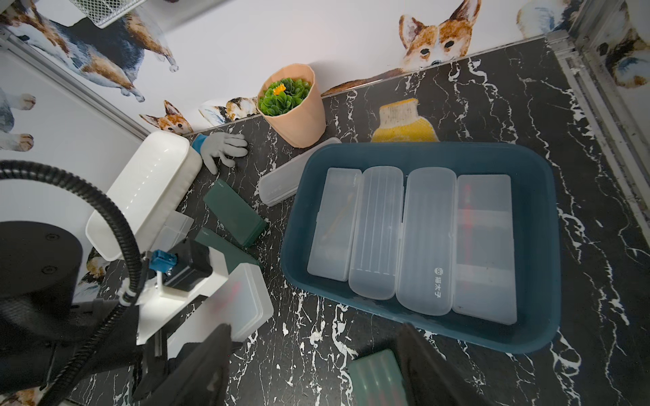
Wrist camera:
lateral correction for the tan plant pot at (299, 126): left
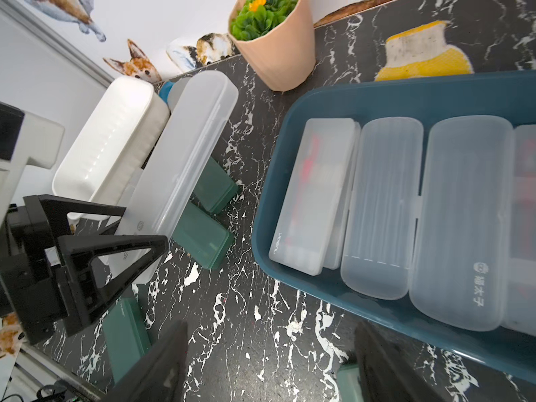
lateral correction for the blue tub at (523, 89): right
